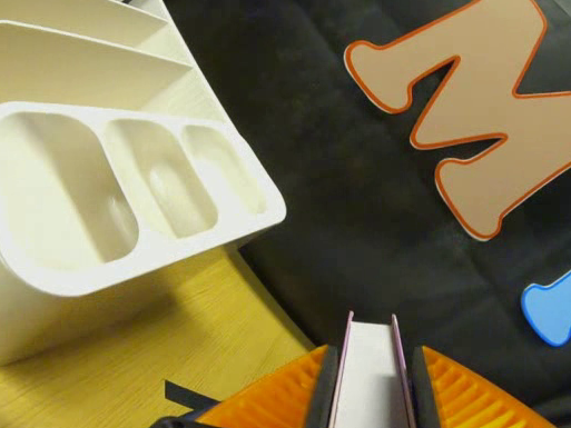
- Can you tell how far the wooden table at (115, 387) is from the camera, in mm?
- 234 millimeters
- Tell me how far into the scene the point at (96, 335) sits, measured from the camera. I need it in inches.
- 10.1 inches
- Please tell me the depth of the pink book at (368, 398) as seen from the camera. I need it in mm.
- 106 millimeters
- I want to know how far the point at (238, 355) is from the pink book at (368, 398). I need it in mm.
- 330 millimeters
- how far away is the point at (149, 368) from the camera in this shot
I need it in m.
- 0.281 meters
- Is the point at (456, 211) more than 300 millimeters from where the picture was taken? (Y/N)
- Y
